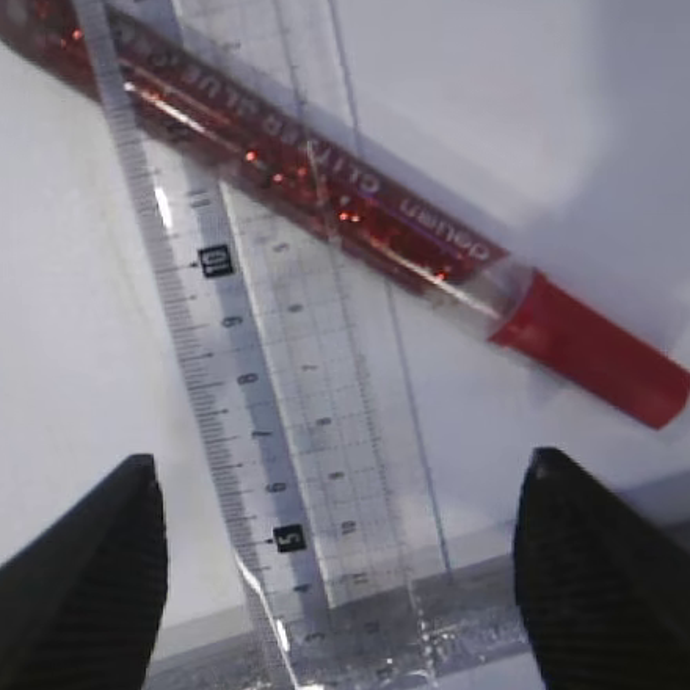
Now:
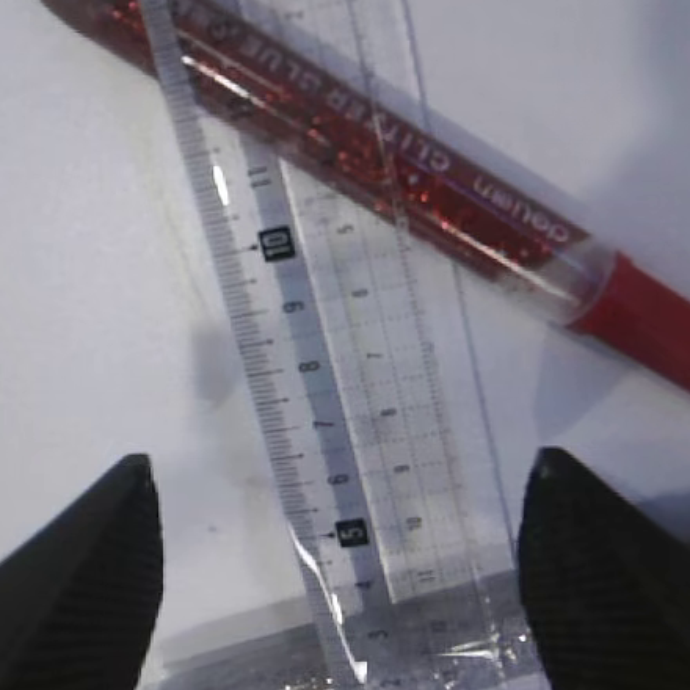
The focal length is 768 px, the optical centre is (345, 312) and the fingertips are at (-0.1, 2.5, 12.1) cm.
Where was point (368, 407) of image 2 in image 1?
[305, 417]
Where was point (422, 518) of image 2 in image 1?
[356, 522]
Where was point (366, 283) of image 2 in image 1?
[301, 298]
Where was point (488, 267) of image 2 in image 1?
[415, 283]
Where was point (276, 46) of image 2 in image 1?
[215, 74]
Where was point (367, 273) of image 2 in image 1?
[302, 289]
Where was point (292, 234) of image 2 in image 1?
[231, 252]
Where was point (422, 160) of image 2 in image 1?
[353, 183]
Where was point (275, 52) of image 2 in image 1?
[214, 80]
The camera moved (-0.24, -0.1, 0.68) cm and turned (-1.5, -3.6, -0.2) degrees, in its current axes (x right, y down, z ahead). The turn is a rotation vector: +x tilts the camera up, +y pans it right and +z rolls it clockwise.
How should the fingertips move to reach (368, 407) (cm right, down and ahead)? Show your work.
Same point in image 1: (305, 417)
Lens distortion: small
Corrected for the turn = (305, 417) rotated by (1.5, 3.6, 0.2) degrees = (353, 396)
Shift in x = 353 - 368 = -15 px
Pixels from centre = 353 - 345 = 8 px
Depth = (focal length * move right - pixels from centre * move ahead) / shift = (768 * (-0.24) - 8 * 0.68) / (-15) = (-184.32 - 5.44) / (-15) = -189.76 / (-15) = 12.7 cm
Right of the camera = (x - centre x) * depth / focal length = (368 - 345) * 12.7 / 768 = 0.4 cm
Down from the camera = (y - centre y) * depth / focal length = (407 - 312) * 12.7 / 768 = 1.6 cm
Offset = (right, down, depth) - fingertips = (0.4, 1.6, 12.7) - (-0.1, 2.5, 12.1) = (0.5, -0.9, 0.6) cm
If I closed now, would that point be between the fingertips? maybe
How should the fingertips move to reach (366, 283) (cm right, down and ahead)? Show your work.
Same point in image 1: (301, 298)
Lens distortion: small
Corrected for the turn = (301, 298) rotated by (1.5, 3.6, 0.2) degrees = (349, 278)
Shift in x = 349 - 366 = -17 px
Pixels from centre = 349 - 345 = 4 px
Depth = (focal length * move right - pixels from centre * move ahead) / shift = (768 * (-0.24) - 4 * 0.68) / (-17) = (-184.32 - 2.72) / (-17) = -187.04 / (-17) = 11.0 cm
Right of the camera = (x - centre x) * depth / focal length = (366 - 345) * 11.0 / 768 = 0.3 cm
Down from the camera = (y - centre y) * depth / focal length = (283 - 312) * 11.0 / 768 = -0.4 cm
Offset = (right, down, depth) - fingertips = (0.3, -0.4, 11.0) - (-0.1, 2.5, 12.1) = (0.4, -2.9, -1.1) cm
If I closed now, would that point be between the fingertips? no
